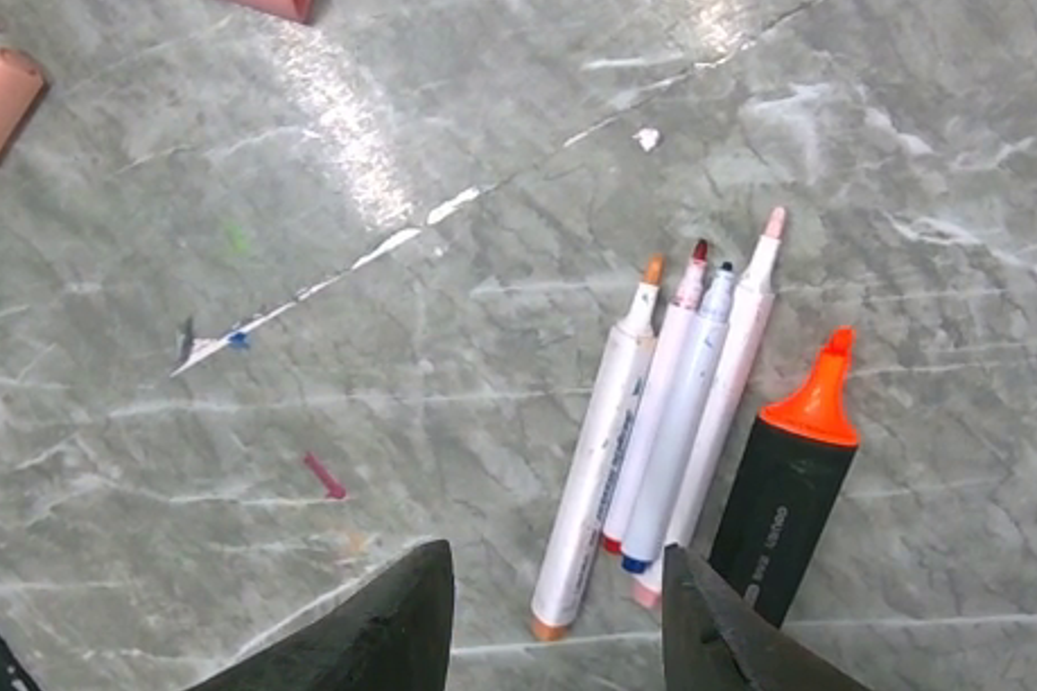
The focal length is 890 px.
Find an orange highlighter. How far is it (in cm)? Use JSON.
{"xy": [800, 450], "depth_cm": 22.6}
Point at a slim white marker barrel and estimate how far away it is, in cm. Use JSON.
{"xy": [570, 556], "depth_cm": 24.7}
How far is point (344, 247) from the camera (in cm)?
23.8
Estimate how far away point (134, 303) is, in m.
0.248
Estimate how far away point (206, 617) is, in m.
0.277
